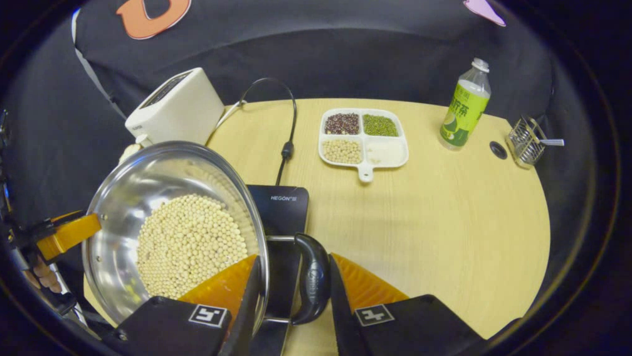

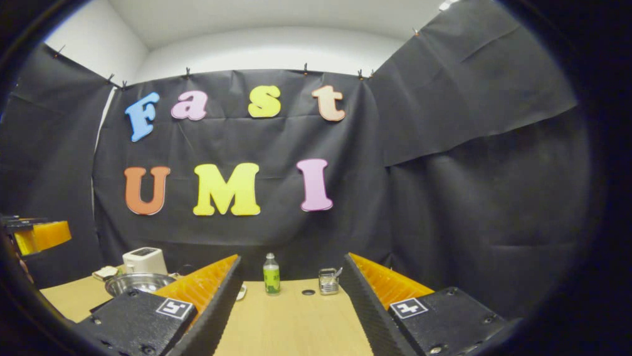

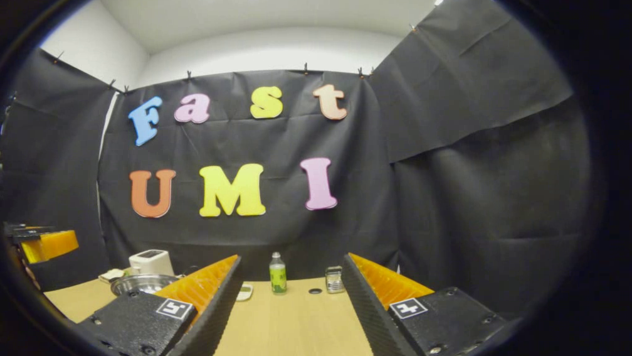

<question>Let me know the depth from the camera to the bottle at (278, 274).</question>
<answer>Roughly 668 mm</answer>
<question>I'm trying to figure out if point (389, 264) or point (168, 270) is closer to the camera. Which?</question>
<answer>Point (168, 270)</answer>
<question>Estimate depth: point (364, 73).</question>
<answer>Roughly 1317 mm</answer>
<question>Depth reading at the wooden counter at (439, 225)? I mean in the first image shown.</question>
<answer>Roughly 263 mm</answer>
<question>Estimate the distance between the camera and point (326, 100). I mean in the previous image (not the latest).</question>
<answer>Roughly 1186 mm</answer>
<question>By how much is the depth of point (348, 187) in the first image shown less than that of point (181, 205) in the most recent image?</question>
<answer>568 mm</answer>
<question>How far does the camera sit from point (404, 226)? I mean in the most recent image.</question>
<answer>Roughly 966 mm</answer>
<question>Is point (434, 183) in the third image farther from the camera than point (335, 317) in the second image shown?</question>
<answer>Yep</answer>
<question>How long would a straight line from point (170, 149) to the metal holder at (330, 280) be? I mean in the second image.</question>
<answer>Roughly 1086 mm</answer>
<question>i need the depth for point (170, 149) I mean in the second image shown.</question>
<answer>Roughly 902 mm</answer>
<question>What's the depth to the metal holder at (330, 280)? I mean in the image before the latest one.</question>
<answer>Roughly 686 mm</answer>
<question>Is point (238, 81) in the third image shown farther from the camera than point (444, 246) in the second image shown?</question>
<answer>Yep</answer>
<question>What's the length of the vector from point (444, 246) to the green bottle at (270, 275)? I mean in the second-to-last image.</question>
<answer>Roughly 694 mm</answer>
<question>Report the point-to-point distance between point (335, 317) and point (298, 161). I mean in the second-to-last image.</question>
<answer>Roughly 847 mm</answer>
